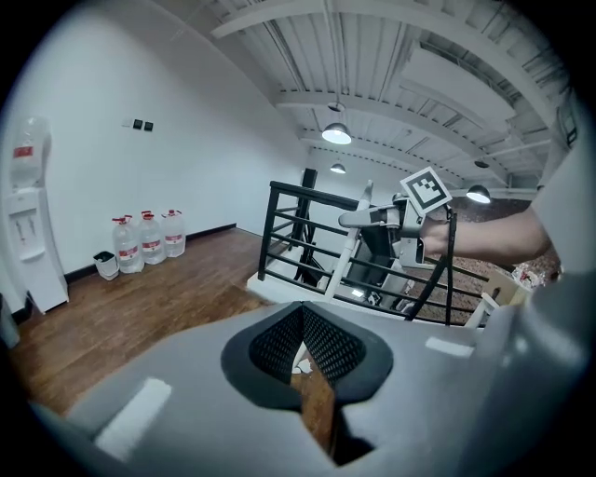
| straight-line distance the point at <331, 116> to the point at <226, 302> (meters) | 4.30 |
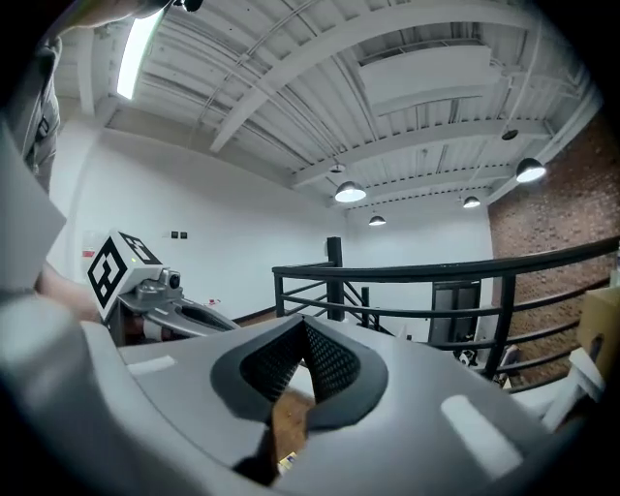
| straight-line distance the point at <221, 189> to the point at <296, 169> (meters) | 1.82 |
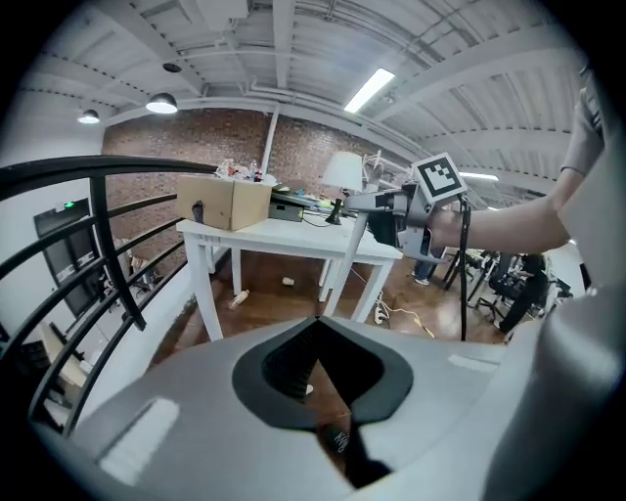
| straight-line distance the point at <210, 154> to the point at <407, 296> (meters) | 4.51 |
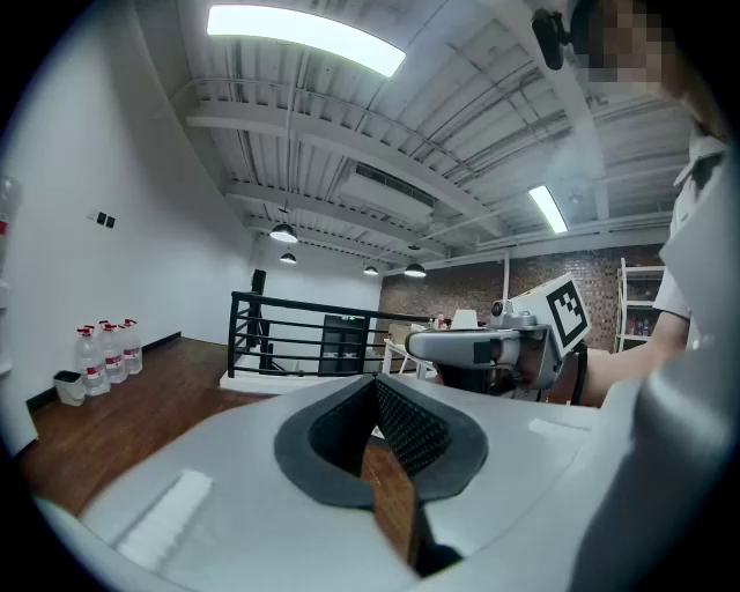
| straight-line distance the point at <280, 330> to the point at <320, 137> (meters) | 6.63 |
